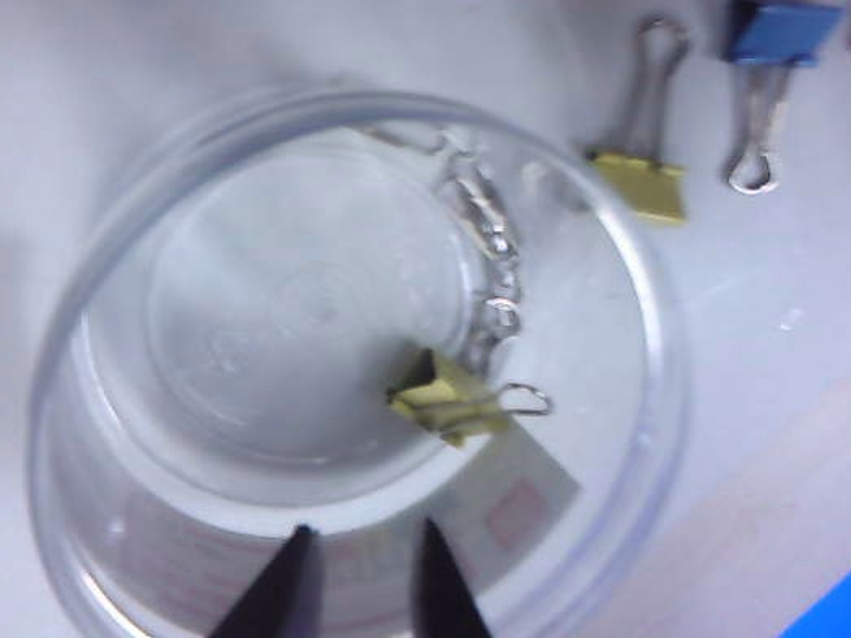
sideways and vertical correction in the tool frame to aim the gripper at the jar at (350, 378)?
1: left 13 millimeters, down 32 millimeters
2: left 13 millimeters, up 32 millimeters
1
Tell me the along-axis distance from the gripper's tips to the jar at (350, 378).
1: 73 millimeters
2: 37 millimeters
1
